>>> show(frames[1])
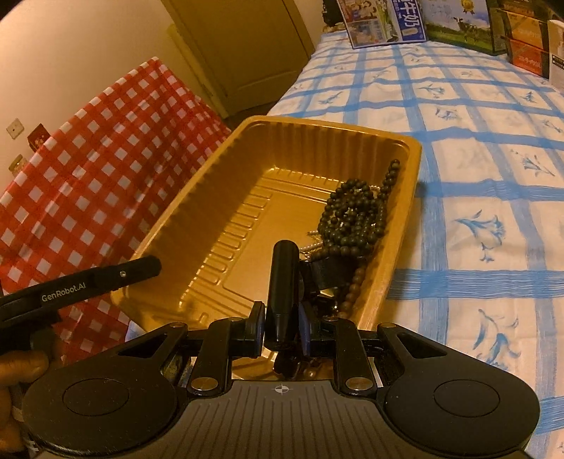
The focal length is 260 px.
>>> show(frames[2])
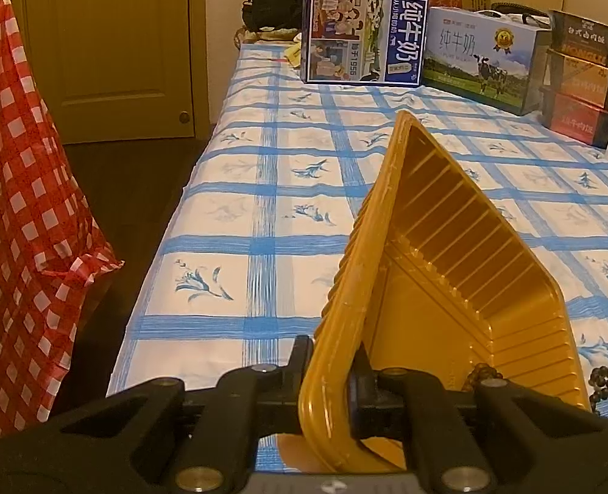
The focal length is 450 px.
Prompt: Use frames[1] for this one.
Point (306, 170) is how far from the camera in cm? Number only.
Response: 32.0

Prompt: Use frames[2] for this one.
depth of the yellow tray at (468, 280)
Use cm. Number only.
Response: 35.1

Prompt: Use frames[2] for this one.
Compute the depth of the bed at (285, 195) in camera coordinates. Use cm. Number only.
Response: 52.9

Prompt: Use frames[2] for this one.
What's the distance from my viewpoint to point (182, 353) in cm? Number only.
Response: 32.2

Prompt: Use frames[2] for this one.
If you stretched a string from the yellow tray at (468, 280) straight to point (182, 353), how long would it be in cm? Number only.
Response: 23.0

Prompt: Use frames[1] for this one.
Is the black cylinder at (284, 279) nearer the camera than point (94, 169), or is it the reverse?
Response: black cylinder at (284, 279)

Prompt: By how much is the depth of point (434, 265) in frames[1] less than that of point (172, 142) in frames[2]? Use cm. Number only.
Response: 171.4

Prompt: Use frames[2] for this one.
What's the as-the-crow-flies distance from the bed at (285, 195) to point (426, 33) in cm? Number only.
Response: 71.0

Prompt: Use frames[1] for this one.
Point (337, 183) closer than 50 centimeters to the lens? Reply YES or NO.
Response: YES

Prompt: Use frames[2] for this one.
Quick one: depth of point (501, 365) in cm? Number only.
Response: 32.2

